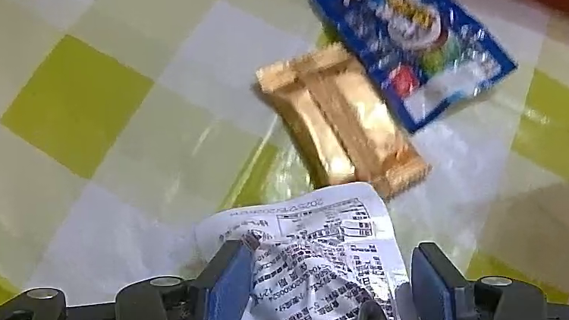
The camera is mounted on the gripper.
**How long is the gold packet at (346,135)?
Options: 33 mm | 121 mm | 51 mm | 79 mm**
79 mm

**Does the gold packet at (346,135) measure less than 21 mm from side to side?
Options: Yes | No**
No

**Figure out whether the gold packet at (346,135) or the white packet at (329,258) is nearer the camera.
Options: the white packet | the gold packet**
the white packet

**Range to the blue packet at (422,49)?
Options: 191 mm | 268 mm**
268 mm

